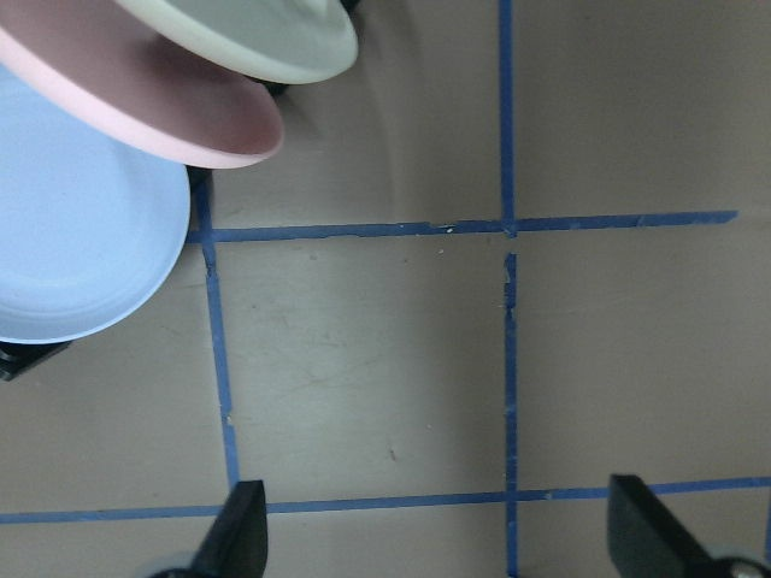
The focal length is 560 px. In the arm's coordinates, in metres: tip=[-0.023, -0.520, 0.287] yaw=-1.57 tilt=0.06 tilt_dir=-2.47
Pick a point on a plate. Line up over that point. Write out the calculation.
Plate: at (94, 213)
Spot straight below the gripper: (391, 301)
Gap right in the picture ~ -0.219 m
Gap up in the picture ~ 0.076 m
Picture right, in the arm's axes = (cos(yaw), sin(yaw)) = (cos(-1.57), sin(-1.57)) = (0.001, -1.000)
Picture up, in the arm's axes = (-sin(yaw), cos(yaw)) = (1.000, 0.001)
Move = gap right * picture right + gap up * picture up = -0.219 * (0.001, -1.000) + 0.076 * (1.000, 0.001) = (0.076, 0.219) m
New position = tip + move = (-0.023, -0.520) + (0.076, 0.219) = (0.053, -0.301) m
Length of the move = sqrt(0.076**2 + 0.219**2) = 0.232 m
Lined up already (within 0.02 m)? 0.232 >= 0.02, so no
